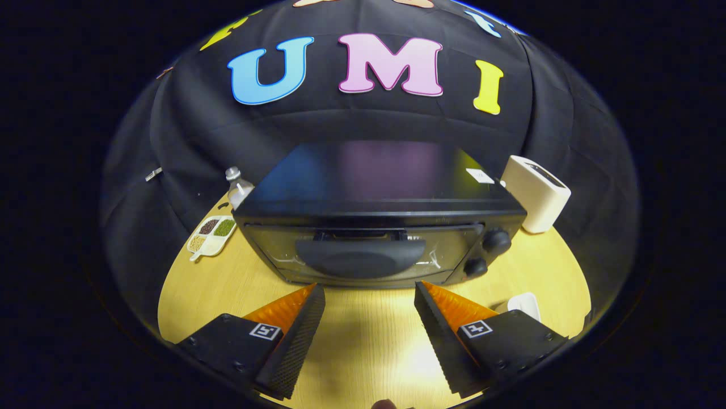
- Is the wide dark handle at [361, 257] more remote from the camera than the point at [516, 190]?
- nope
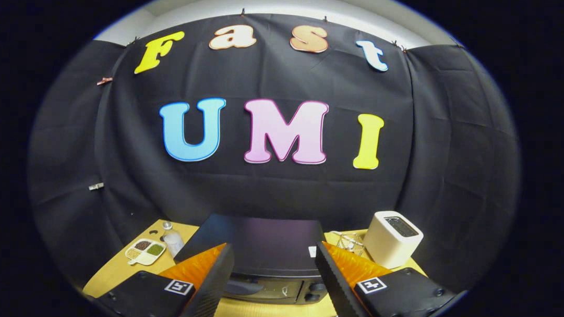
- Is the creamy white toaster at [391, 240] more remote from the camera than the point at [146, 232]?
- nope
